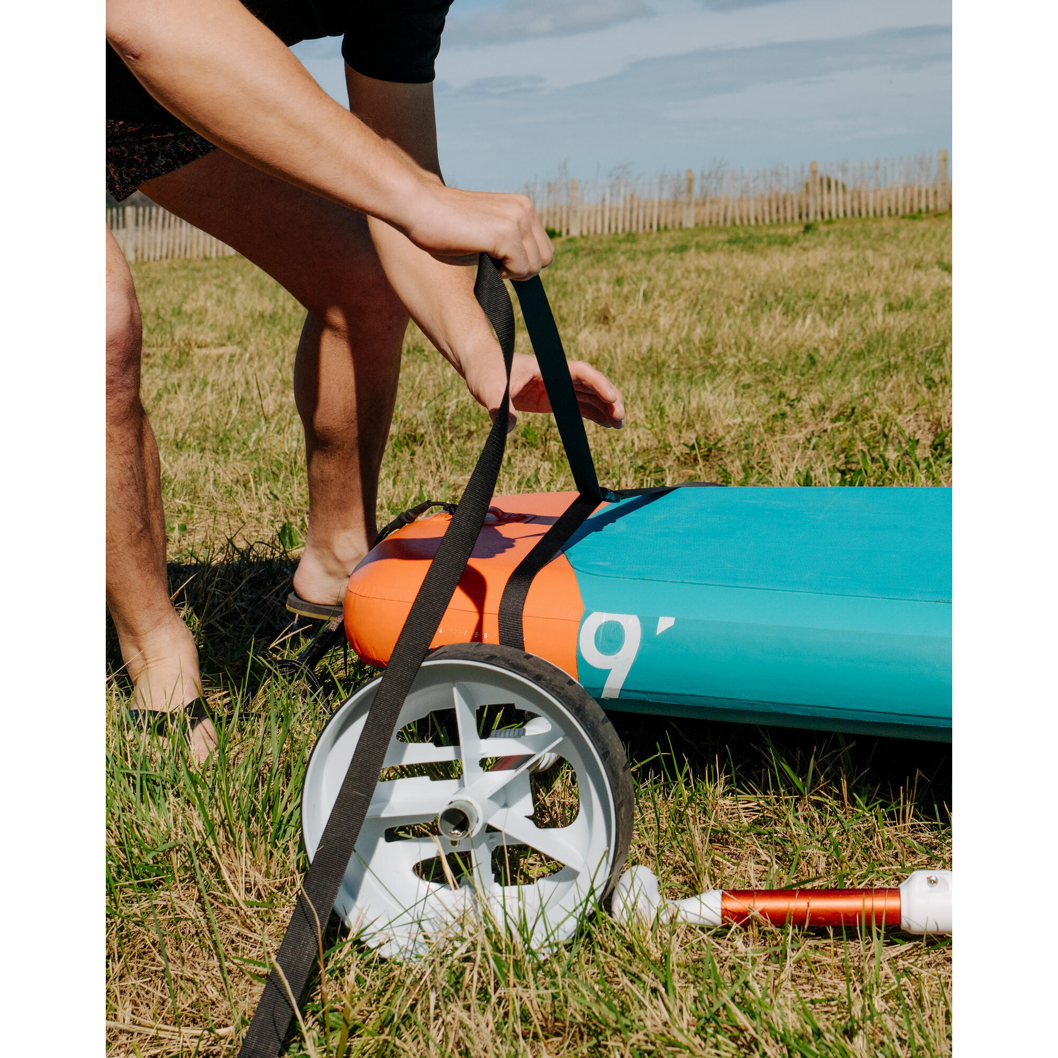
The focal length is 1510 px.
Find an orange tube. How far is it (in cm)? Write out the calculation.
Pixel: (813, 905)
Edges: (720, 905), (898, 908)
Apparent size = sqrt((898 - 720)^2 + (908 - 905)^2) = 178 px
True size: about 14.0 cm
Distance = focal length * true size / apparent size = 1510 * 14.0 / 178 = 118.8 cm
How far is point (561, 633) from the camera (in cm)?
126.6
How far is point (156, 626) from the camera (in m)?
1.445
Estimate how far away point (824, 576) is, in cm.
126.8
